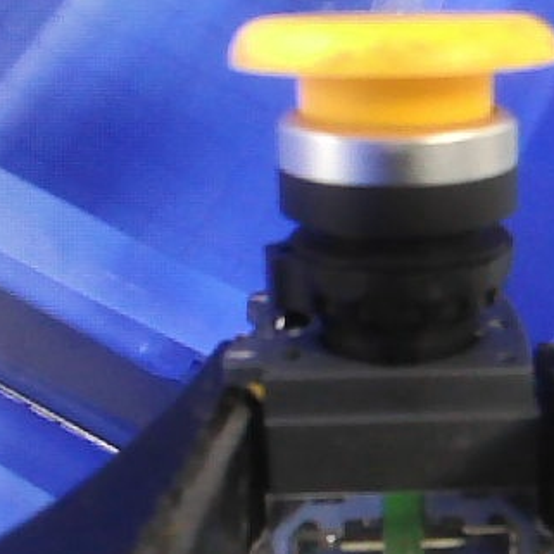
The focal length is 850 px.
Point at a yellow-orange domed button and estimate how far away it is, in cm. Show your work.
Pixel: (375, 73)
Opposite edges: (396, 14), (396, 133)
Size in pixels = 133 - 14 = 119 px
Real size ≈ 1.3 cm
Distance = focal length × real size / size in pixels = 850 × 1.3 / 119 = 9.3 cm
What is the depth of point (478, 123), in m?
0.101
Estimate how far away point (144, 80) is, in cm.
37.2
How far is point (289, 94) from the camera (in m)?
0.379
